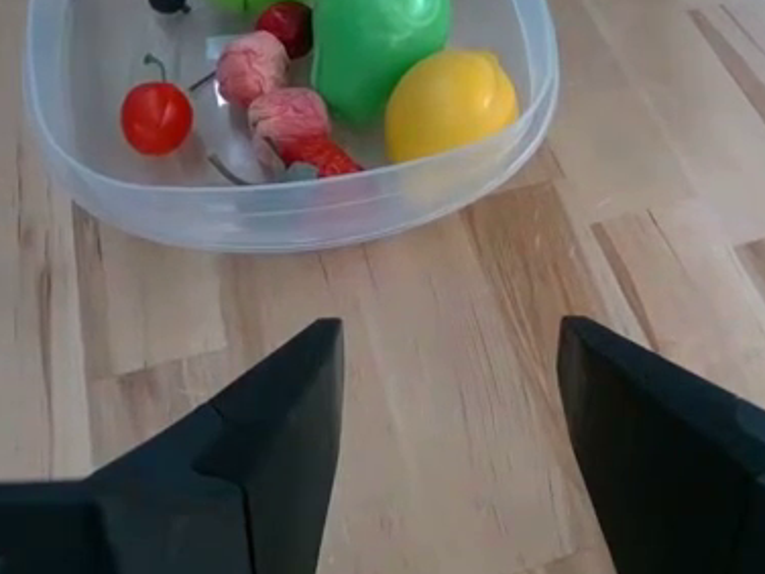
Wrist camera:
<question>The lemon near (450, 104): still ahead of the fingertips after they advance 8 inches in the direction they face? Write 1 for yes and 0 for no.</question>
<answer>0</answer>
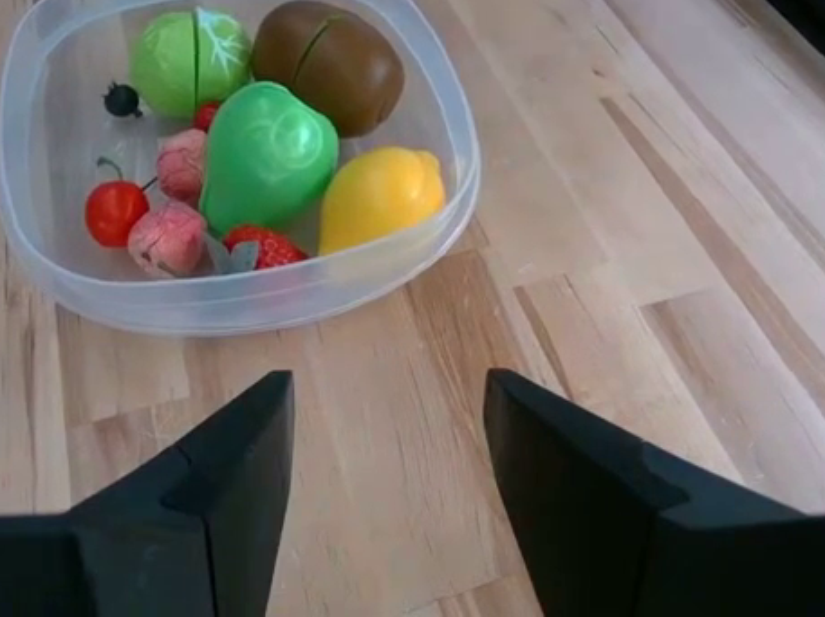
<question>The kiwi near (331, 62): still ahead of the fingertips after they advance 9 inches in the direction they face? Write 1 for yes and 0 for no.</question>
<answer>0</answer>
